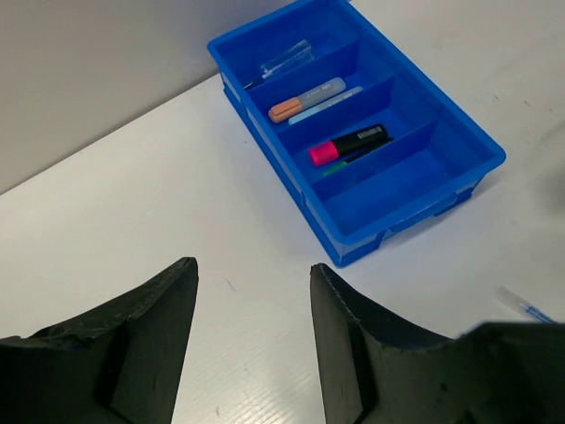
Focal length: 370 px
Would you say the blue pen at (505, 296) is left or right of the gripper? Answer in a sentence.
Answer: To grasp the blue pen at (505, 296), the jaws have to slide right.
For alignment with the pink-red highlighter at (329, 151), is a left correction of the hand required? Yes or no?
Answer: No.
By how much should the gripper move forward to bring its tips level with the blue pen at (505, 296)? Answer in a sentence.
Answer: Along where the gripper points, the separation between its tips and the blue pen at (505, 296) is 0.110m.
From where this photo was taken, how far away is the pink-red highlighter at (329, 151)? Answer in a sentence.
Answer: From the viewpoint of this photo, the pink-red highlighter at (329, 151) is 0.469m away.
